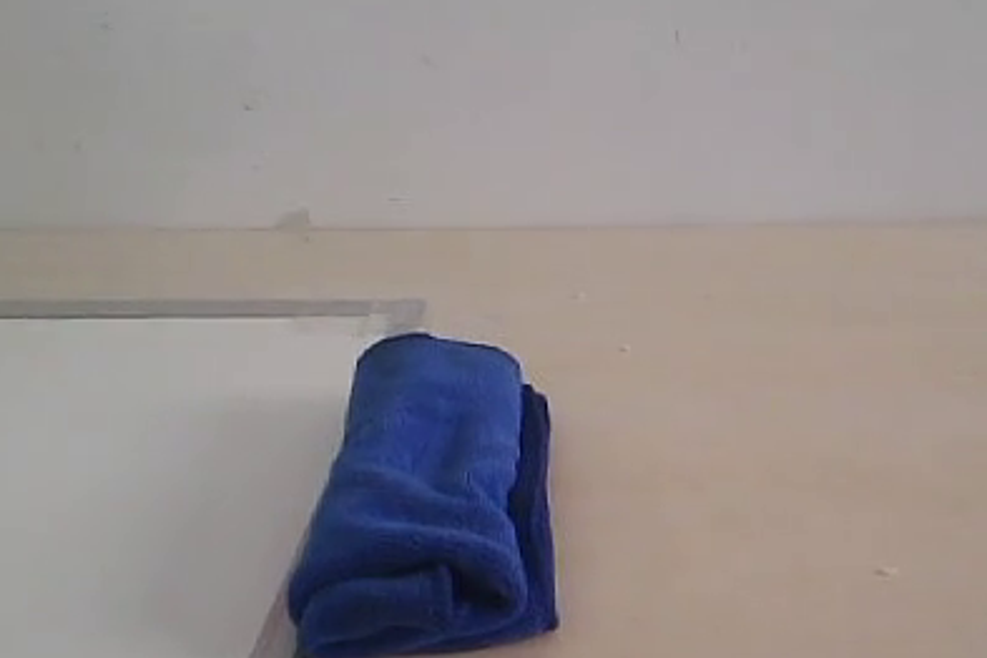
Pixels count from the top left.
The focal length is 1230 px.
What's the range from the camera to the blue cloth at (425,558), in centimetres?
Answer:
Approx. 38.0 cm.
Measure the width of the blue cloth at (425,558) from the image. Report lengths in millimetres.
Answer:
Approx. 81 mm.
